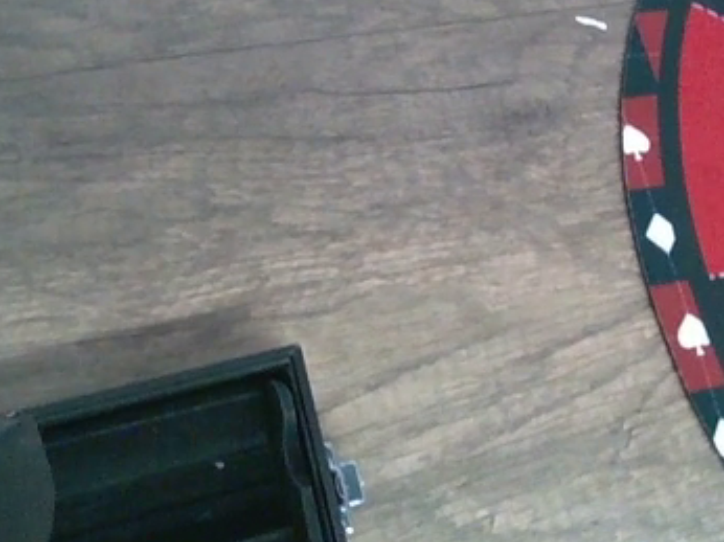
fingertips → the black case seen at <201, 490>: 20.0 centimetres
